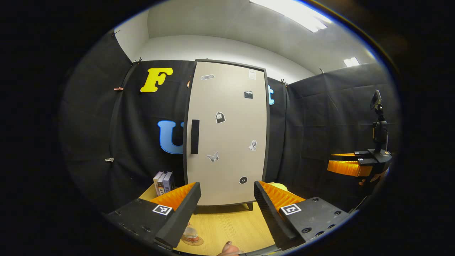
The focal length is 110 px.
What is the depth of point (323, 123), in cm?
83.9
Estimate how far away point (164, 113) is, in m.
0.852
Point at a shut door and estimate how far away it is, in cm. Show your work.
Pixel: (227, 135)
Edge pixels: (183, 131), (268, 137)
Size in pixels = sqrt((268 - 183)^2 + (137 - 131)^2) = 85 px
Real size: about 39.3 cm
Distance = focal length * real size / size in pixels = 110 * 39.3 / 85 = 50.9 cm
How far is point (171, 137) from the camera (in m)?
0.858
